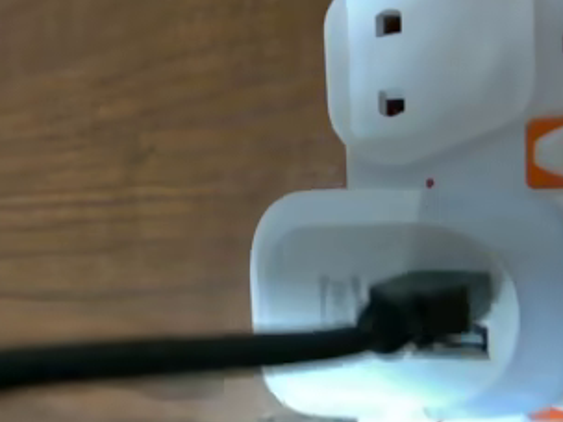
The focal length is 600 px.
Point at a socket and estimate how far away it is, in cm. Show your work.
Pixel: (504, 60)
Edges: (326, 62), (534, 62)
Size in the image = 534 − 326 = 208 px
True size ≈ 4.7 cm
Depth = focal length × true size / size in the image = 600 × 4.7 / 208 = 13.6 cm
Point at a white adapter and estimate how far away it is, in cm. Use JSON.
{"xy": [534, 300], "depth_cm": 11.0}
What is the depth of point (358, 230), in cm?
12.1
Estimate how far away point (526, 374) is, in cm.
11.3
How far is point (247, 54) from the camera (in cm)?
18.7
